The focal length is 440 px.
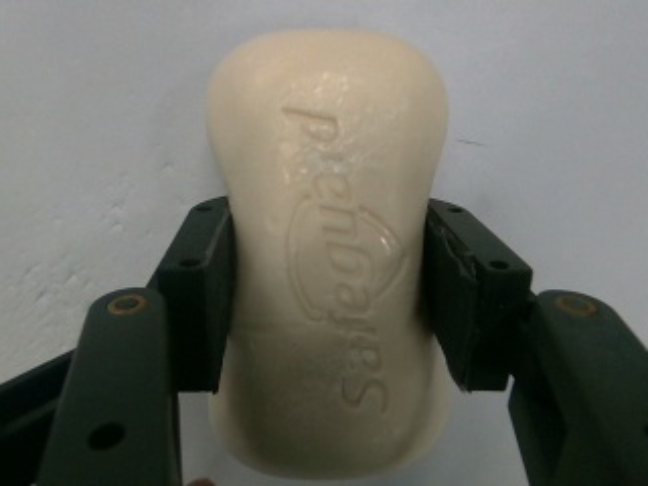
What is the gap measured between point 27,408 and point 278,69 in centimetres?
7.4

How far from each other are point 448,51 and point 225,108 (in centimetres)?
6.2

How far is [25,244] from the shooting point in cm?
10.5

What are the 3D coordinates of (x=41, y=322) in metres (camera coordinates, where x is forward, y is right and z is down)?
(0.107, -0.072, 0.020)

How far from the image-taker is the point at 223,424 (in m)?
0.10

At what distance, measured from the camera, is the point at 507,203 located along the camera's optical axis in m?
0.12

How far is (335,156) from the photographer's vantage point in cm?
8.7

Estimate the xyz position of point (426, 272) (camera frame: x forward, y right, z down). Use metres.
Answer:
(0.098, 0.022, 0.006)

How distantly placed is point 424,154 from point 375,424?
0.06 m

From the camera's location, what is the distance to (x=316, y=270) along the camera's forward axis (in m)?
0.09

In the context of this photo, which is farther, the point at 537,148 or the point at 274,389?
the point at 537,148

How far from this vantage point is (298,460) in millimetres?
92

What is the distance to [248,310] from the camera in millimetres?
92

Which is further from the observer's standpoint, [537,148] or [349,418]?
[537,148]

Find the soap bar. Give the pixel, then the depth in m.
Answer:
(329, 252), 0.088 m

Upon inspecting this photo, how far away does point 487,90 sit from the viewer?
11.8cm

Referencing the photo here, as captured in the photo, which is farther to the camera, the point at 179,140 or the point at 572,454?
the point at 179,140

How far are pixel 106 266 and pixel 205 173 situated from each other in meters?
0.04
